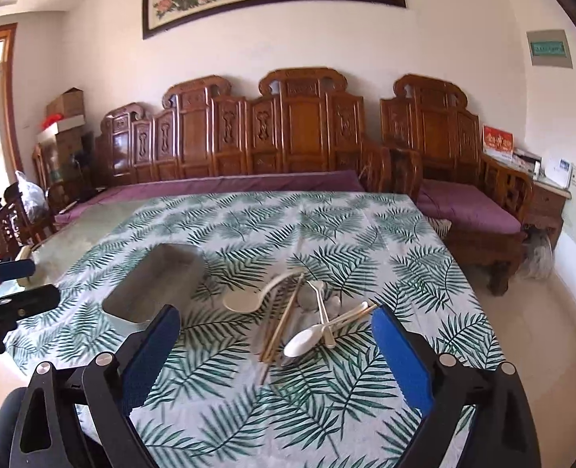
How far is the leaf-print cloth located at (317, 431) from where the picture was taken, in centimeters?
It's 20.6 centimeters away.

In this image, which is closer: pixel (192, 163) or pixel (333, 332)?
Pretty sure it's pixel (333, 332).

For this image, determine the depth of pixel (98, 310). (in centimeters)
36.1 centimeters or so.

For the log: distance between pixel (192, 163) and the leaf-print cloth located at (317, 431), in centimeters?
The distance is about 160.4 centimeters.

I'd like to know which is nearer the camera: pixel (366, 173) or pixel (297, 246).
Pixel (297, 246), by the look of it.

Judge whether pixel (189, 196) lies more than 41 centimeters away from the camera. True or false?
True.

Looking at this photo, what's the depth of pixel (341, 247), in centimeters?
Close to 52.2 centimeters.

